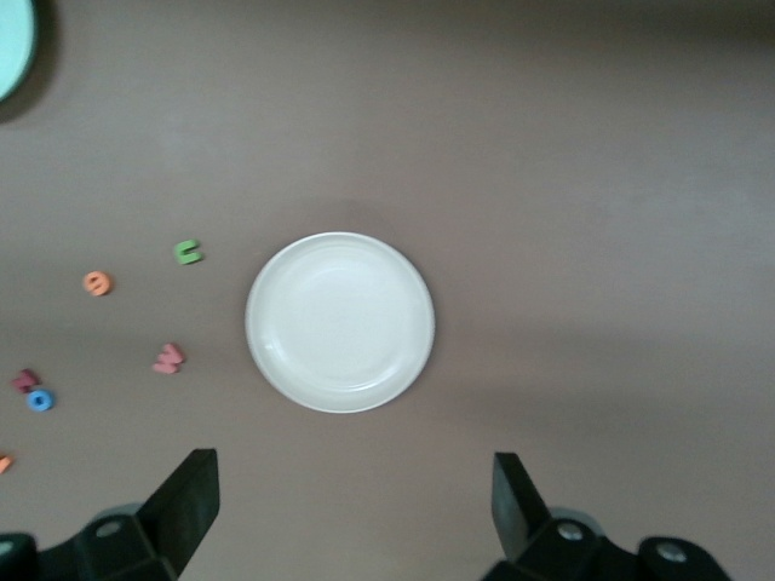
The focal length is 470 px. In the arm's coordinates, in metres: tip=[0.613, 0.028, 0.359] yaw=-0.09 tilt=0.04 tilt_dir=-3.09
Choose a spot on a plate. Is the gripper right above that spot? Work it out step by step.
Plate: at (340, 323)
Going straight down, the gripper lands at: (389, 307)
Gap right in the picture ≈ -0.055 m
Gap up in the picture ≈ -0.018 m
Picture right, in the arm's axes = (cos(yaw), sin(yaw)) = (cos(-0.09), sin(-0.09)) = (0.996, -0.090)
Picture up, in the arm's axes = (-sin(yaw), cos(yaw)) = (0.090, 0.996)
Move = gap right × picture right + gap up × picture up = -0.055 × (0.996, -0.090) + (-0.018) × (0.090, 0.996) = (-0.056, -0.013) m
Goal = tip + move = (0.613, 0.028) + (-0.056, -0.013) = (0.557, 0.015) m
Length of the move = √((-0.056)² + (-0.013)²) = 0.057 m
Lined up (within 0.02 m)? 0.057 ≥ 0.02, so no
